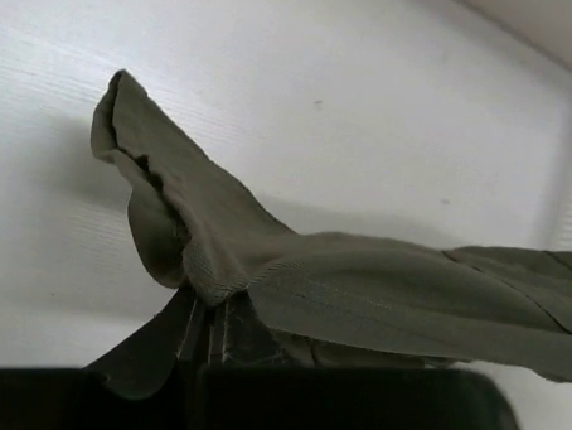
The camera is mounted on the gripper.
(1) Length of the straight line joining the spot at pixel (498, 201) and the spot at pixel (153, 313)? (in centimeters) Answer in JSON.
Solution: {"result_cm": 43.4}
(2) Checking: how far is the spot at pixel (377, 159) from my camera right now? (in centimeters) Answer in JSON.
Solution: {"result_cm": 53.1}
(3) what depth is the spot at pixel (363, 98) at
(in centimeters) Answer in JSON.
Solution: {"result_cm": 51.4}
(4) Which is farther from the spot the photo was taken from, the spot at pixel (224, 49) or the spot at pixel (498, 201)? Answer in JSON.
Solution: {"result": "spot at pixel (498, 201)"}
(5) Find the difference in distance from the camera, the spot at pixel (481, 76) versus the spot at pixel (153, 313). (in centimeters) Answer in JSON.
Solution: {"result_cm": 15.8}
